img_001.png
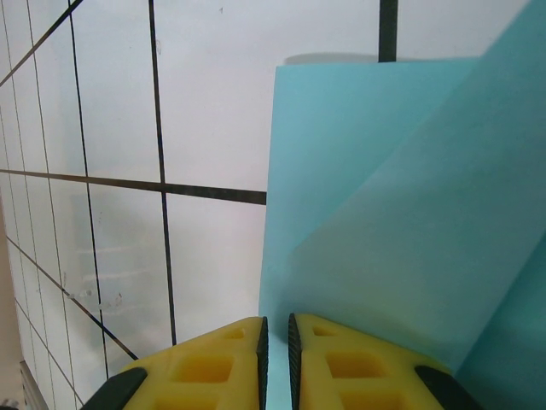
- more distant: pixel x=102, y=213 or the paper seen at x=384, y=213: pixel x=102, y=213
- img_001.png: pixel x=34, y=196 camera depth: 0.333 m
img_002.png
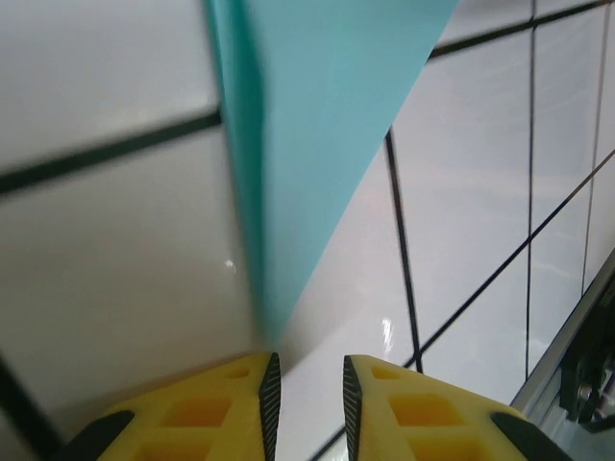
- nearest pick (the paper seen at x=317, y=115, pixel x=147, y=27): pixel x=147, y=27
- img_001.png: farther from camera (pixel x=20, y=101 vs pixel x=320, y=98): pixel x=20, y=101
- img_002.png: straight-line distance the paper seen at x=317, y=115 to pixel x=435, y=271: 0.078 m
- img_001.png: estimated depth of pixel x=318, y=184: 0.085 m
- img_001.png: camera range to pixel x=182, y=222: 0.136 m
